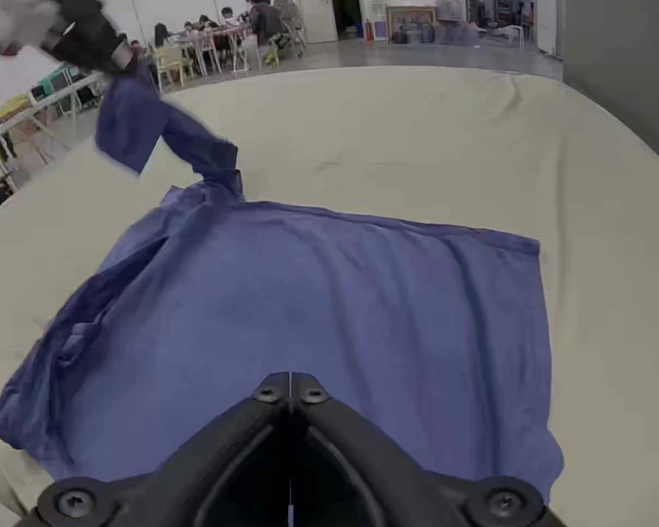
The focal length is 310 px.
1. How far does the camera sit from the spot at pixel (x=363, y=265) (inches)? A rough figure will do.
13
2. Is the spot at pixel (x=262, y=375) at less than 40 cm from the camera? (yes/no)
Yes
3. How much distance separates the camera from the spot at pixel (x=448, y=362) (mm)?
240
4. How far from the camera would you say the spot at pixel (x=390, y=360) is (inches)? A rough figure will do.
10
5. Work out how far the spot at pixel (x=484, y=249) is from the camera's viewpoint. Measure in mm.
319
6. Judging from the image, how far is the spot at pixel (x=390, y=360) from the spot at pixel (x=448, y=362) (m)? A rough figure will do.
0.05
